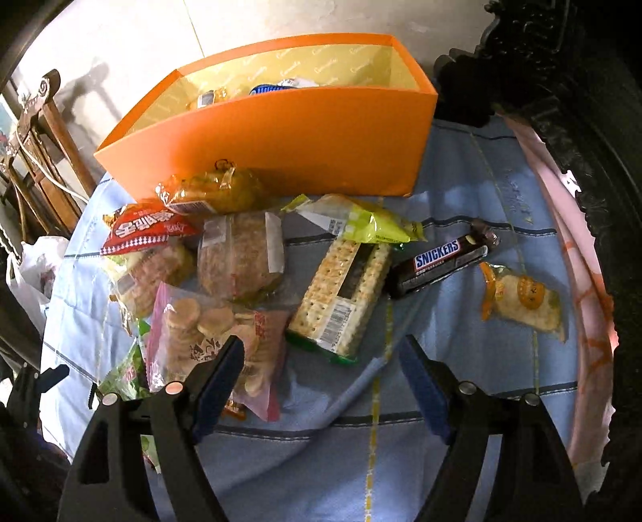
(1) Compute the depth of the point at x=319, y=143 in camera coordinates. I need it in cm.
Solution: 17.2cm
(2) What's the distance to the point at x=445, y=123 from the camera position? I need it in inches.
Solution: 10.8in
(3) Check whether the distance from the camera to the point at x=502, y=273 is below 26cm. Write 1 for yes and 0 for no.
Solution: 1
